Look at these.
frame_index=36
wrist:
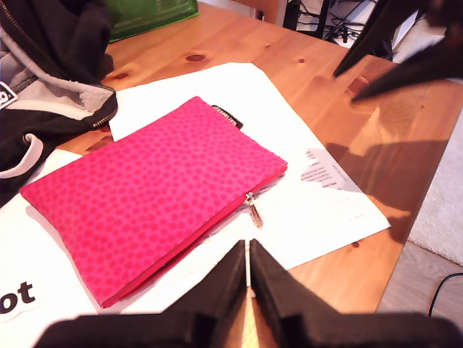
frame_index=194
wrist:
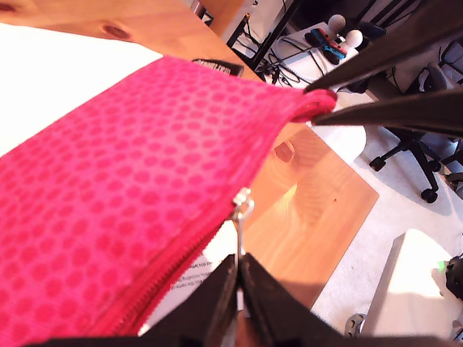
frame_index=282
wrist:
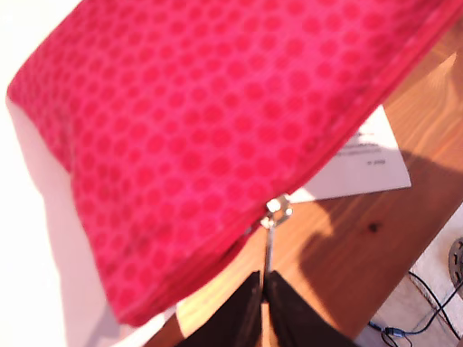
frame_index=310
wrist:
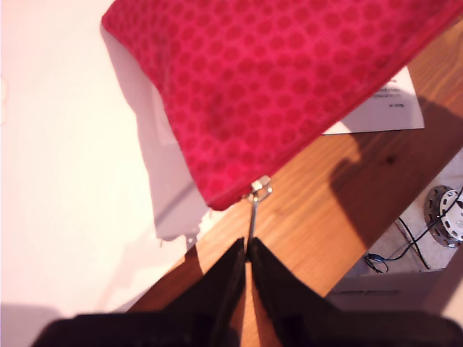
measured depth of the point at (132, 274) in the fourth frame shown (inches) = 6.7
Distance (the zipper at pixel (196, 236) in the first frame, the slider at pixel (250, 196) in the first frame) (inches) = 2.4
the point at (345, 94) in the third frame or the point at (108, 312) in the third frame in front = point at (345, 94) in the third frame
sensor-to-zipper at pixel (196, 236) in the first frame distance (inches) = 10.6
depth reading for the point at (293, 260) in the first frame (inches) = 10.9
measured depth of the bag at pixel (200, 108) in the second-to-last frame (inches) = 5.5
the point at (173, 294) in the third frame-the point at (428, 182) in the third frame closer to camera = point at (173, 294) in the third frame
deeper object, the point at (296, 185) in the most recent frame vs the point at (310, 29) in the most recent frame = point at (296, 185) in the most recent frame
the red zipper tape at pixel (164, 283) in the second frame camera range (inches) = 4.4
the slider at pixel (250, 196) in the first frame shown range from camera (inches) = 11.7
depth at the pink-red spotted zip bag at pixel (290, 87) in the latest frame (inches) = 4.9
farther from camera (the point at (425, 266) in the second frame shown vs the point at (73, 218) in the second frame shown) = point at (425, 266) in the second frame shown
